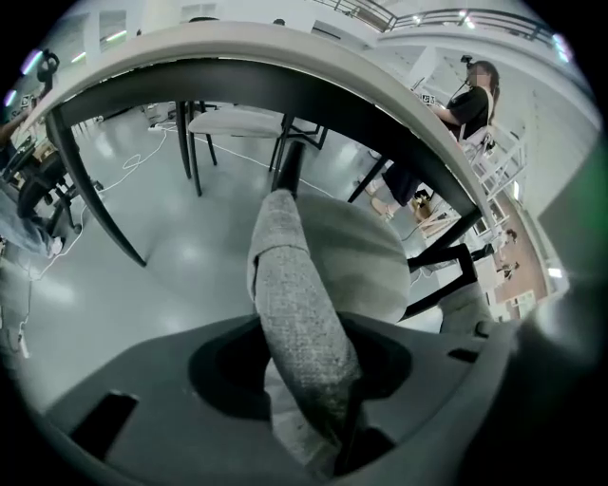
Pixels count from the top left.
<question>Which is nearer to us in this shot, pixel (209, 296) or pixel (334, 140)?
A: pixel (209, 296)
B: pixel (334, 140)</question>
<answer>A</answer>
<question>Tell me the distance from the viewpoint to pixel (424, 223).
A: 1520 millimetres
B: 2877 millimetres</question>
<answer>A</answer>
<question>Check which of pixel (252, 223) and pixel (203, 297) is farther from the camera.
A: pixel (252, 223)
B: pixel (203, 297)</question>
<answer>A</answer>
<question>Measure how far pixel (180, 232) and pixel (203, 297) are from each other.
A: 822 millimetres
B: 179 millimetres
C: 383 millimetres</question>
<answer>C</answer>
